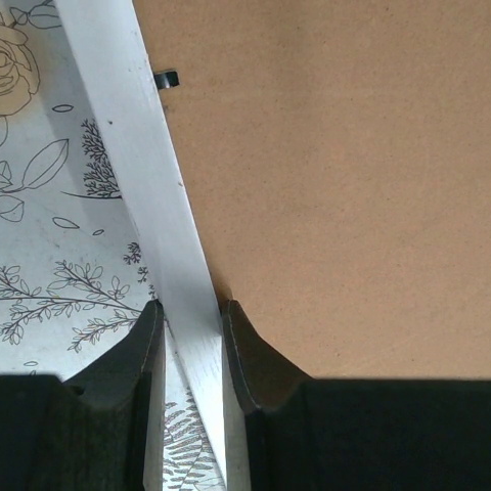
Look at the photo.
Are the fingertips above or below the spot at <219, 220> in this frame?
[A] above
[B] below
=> B
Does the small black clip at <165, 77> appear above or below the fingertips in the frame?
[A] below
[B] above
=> B
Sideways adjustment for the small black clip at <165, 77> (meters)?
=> Left 0.010 metres
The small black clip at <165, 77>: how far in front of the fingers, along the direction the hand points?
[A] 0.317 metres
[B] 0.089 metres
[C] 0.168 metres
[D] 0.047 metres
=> D
